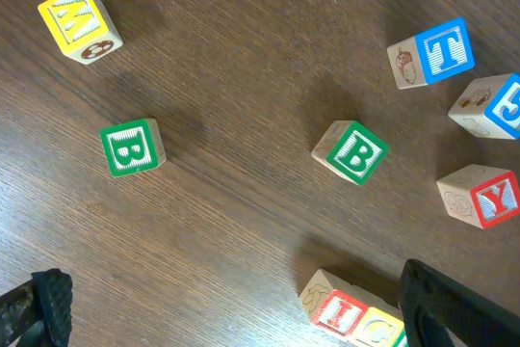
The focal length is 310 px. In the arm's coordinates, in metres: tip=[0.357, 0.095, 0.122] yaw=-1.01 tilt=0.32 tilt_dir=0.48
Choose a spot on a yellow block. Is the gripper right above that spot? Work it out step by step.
Yellow block: at (76, 24)
Where the gripper would land: (219, 196)
Gap right in the image: about -0.081 m
Gap up in the image: about 0.105 m
Image right, in the arm's axes = (cos(yaw), sin(yaw)) = (cos(-1.01), sin(-1.01)) = (0.532, -0.847)
Image up, in the arm's axes = (-sin(yaw), cos(yaw)) = (0.847, 0.532)
Move = gap right * image right + gap up * image up = -0.081 * (0.532, -0.847) + 0.105 * (0.847, 0.532) = (0.046, 0.124) m
New position = tip + move = (0.357, 0.095) + (0.046, 0.124) = (0.403, 0.219) m
Distance to move = sqrt(0.046^2 + 0.124^2) = 0.132 m
Lined up (within 0.02 m)? 0.132 >= 0.02, so no
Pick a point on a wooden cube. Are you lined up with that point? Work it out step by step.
Wooden cube: at (479, 189)
Where the gripper would land: (219, 196)
Gap right in the image: about 0.166 m
Gap up in the image: about 0.011 m
Image right, in the arm's axes = (cos(yaw), sin(yaw)) = (cos(-1.01), sin(-1.01)) = (0.532, -0.847)
Image up, in the arm's axes = (-sin(yaw), cos(yaw)) = (0.847, 0.532)
Move = gap right * image right + gap up * image up = 0.166 * (0.532, -0.847) + 0.011 * (0.847, 0.532) = (0.098, -0.135) m
New position = tip + move = (0.357, 0.095) + (0.098, -0.135) = (0.455, -0.040) m
Distance to move = sqrt(0.098^2 + (-0.135)^2) = 0.167 m
Lined up (within 0.02 m)? 0.167 >= 0.02, so no
